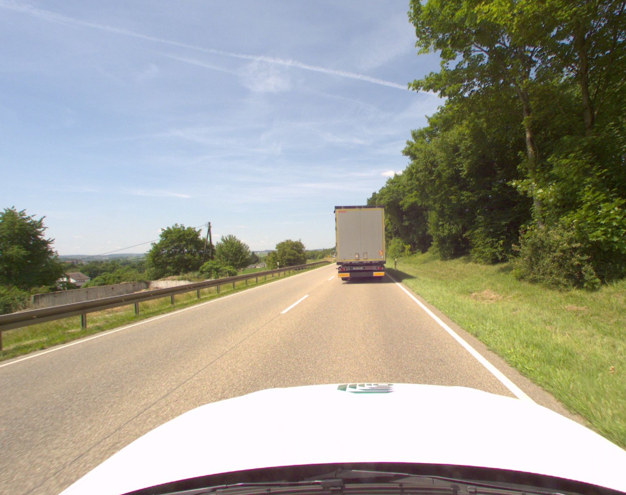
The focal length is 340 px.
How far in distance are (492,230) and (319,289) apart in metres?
13.2

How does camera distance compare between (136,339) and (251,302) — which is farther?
(251,302)

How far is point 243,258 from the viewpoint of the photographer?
64153 millimetres

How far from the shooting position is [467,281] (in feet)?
54.0

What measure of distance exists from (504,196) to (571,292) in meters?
11.8

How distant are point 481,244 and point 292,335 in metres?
20.0

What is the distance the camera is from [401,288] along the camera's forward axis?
561 inches

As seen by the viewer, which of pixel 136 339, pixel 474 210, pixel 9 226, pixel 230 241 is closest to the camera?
pixel 136 339

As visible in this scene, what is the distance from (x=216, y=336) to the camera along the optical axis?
714 cm

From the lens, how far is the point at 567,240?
33.3ft

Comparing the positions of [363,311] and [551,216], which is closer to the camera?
[363,311]

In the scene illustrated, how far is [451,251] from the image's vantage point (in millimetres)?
33057

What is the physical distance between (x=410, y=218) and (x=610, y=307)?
43221 mm

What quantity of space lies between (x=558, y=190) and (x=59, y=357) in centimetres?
1423

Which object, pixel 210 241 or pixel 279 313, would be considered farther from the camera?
pixel 210 241

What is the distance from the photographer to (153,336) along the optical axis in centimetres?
782

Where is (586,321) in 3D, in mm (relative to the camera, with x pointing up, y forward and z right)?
(-1535, 6458, 5725)

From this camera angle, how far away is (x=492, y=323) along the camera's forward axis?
6316mm

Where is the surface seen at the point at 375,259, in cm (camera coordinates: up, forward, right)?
(-57, 1686, 320)

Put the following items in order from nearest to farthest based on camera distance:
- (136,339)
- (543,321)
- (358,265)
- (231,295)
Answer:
1. (543,321)
2. (136,339)
3. (231,295)
4. (358,265)

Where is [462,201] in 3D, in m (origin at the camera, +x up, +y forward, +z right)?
(3.36, 24.34, 11.16)

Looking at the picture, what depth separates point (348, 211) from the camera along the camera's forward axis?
1705cm

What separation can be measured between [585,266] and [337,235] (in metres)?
10.2
